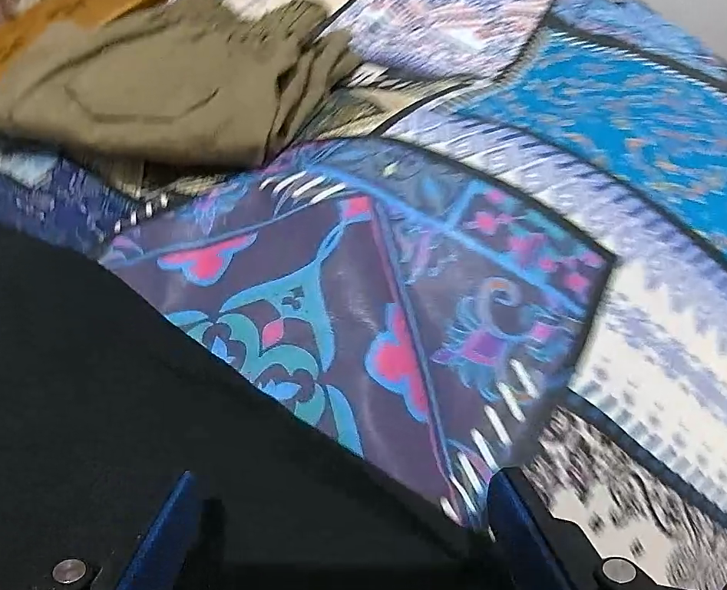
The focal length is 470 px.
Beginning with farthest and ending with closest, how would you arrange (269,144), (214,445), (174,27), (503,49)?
(503,49)
(174,27)
(269,144)
(214,445)

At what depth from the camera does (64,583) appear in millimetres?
58

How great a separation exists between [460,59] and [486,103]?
135mm

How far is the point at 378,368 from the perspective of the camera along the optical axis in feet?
0.577

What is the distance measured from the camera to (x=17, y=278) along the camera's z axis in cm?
20.2

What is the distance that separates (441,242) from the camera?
0.648 ft

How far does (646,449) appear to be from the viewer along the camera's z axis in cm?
16.8

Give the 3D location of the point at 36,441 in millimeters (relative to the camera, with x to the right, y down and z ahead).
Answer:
(-115, 48, 133)

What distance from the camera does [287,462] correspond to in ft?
0.456

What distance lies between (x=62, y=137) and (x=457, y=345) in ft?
0.951

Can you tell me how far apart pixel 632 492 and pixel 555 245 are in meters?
0.112

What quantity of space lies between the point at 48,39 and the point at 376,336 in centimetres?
44.8

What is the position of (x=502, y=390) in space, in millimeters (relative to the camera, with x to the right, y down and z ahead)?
(54, 36, 177)

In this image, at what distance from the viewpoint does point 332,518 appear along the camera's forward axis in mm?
126

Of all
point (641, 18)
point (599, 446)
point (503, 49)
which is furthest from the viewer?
point (641, 18)

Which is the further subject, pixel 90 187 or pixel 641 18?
pixel 641 18

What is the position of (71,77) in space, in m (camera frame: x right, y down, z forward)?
(-0.225, -0.182, 0.296)

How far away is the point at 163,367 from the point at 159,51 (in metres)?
0.270

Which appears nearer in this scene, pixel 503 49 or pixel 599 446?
pixel 599 446

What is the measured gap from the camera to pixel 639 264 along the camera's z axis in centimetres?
19.9

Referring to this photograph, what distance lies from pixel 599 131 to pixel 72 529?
320 mm

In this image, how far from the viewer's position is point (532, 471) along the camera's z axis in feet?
0.541

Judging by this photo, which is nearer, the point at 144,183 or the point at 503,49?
the point at 144,183
